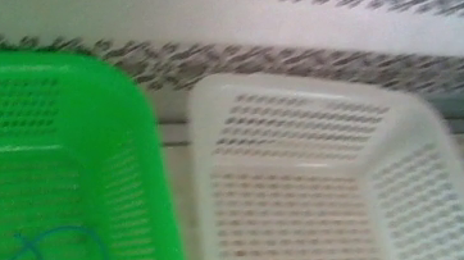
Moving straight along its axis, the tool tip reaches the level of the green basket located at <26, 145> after 29 cm.
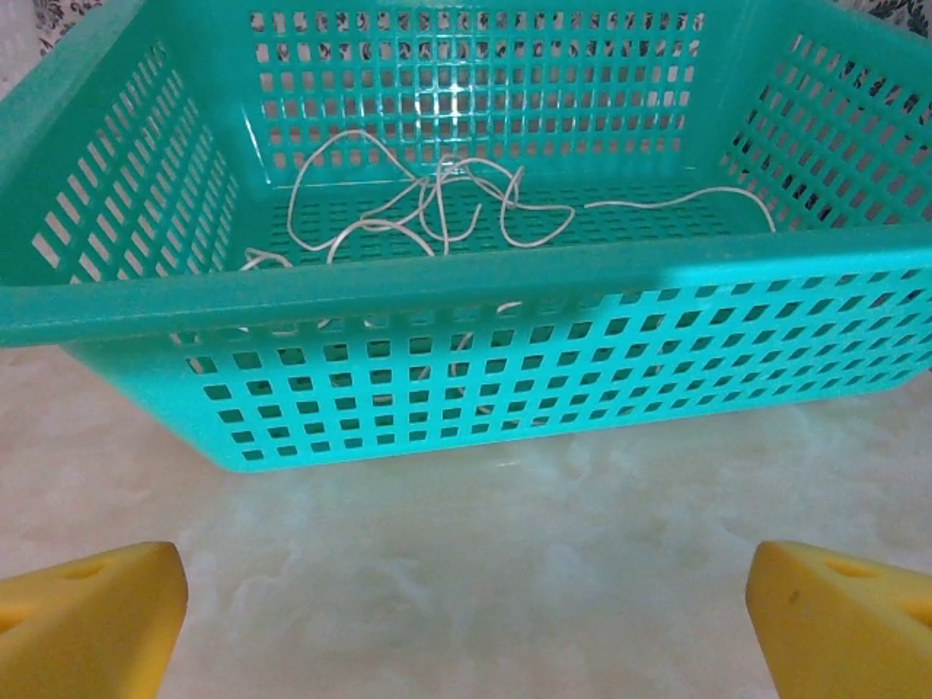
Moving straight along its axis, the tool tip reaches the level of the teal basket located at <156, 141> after 17 cm.
